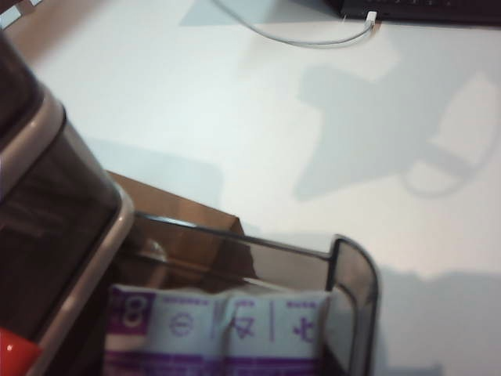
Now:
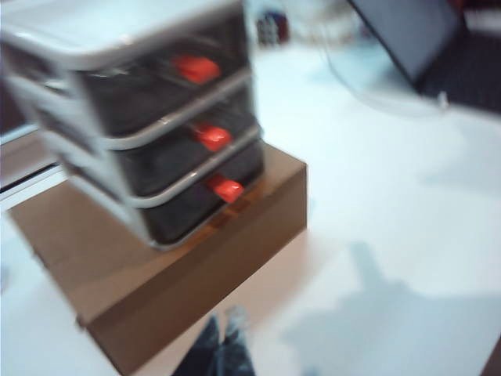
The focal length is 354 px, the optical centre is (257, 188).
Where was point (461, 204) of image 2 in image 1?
[445, 173]
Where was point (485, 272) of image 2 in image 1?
out of view
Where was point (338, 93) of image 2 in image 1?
[232, 35]
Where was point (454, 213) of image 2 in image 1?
[441, 190]
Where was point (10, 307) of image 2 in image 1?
out of view
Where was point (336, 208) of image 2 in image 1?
[286, 231]
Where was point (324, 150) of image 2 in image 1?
[241, 134]
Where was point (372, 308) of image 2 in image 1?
out of view
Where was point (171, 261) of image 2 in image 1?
out of view
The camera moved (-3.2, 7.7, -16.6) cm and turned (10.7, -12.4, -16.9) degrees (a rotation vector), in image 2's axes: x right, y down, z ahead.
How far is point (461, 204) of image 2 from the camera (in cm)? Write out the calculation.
Same point in image 1: (445, 173)
Lens distortion: small
Without the rotation = (445, 173) rotated by (-10.7, 12.4, 16.9) degrees = (549, 321)
Shift in y = 321 - 204 = 117 px
Pixels from centre = 321 - 188 = 133 px
Depth = (focal length * move down - pixels from centre * move ahead) / shift = (354 * 7.7 - 133 * (-16.6)) / 117 = (2725.8 - (-2207.8)) / 117 = 4933.6 / 117 = 42.2 cm
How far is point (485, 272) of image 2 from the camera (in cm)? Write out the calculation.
Same point in image 1: out of view, so can't triangulate
Depth ~ 35.2 cm
